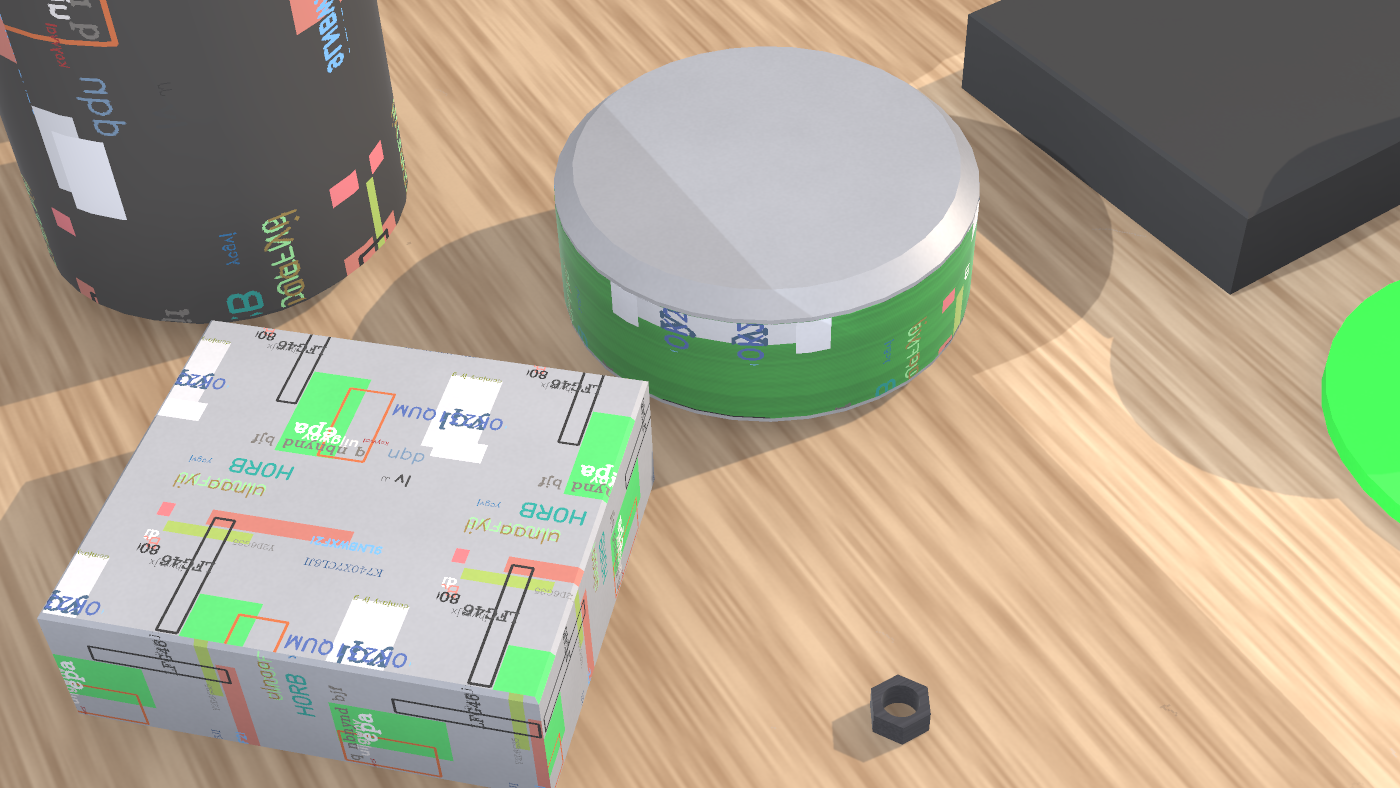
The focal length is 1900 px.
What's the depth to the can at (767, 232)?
36.1 centimeters.
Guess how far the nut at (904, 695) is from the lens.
32.5 centimeters.
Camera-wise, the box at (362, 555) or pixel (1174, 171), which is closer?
The box at (362, 555).
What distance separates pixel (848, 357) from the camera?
36.0 centimeters.
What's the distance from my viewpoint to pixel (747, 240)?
35.9 centimeters.
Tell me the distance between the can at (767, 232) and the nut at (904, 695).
9.3 centimeters.
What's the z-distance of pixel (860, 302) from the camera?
35.2 centimeters.
